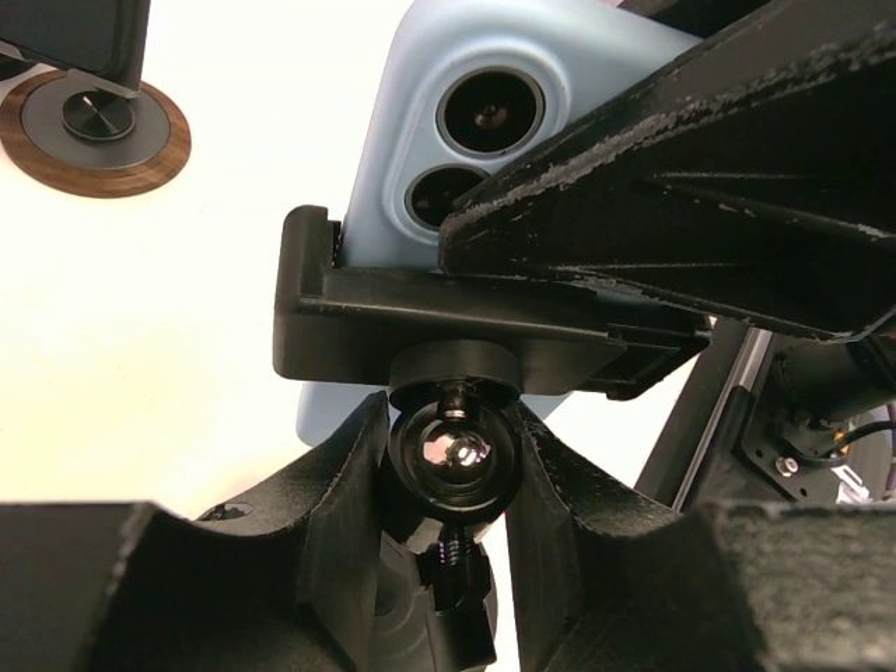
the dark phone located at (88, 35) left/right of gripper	left
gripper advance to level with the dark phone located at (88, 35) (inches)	6.9
